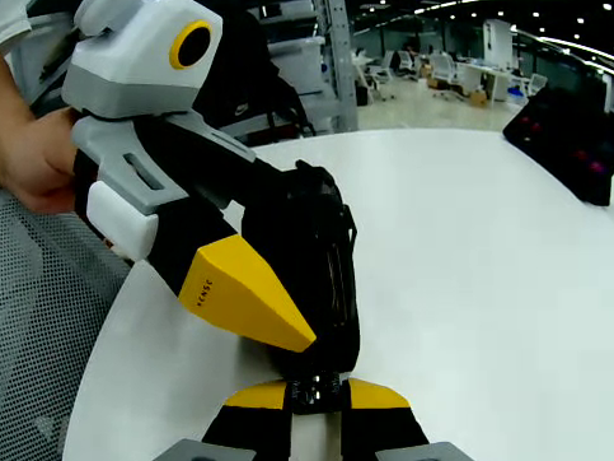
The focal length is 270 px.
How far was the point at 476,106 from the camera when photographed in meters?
2.98

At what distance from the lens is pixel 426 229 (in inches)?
8.23

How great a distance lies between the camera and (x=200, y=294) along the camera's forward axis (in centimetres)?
8.4

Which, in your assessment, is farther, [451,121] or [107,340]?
[451,121]

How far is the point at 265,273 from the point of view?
0.303ft

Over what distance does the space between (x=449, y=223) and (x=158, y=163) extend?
0.22 meters

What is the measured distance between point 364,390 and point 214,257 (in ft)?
0.24

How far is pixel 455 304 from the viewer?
149mm

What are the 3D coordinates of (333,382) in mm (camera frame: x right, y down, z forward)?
(12, 71, 112)

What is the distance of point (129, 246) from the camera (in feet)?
0.26

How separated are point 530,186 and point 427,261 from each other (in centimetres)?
20.8

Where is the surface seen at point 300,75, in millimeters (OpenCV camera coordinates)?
(-30, -611, 937)

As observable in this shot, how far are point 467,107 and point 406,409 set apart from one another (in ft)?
12.95

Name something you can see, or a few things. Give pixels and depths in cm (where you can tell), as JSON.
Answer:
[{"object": "mesh chair", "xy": [10, 344]}, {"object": "case", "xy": [320, 254], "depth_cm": 10.9}]

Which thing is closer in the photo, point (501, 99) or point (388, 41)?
point (501, 99)

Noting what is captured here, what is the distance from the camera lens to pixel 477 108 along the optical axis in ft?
9.45

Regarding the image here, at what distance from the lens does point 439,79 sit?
3.55 metres

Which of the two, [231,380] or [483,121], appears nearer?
[231,380]
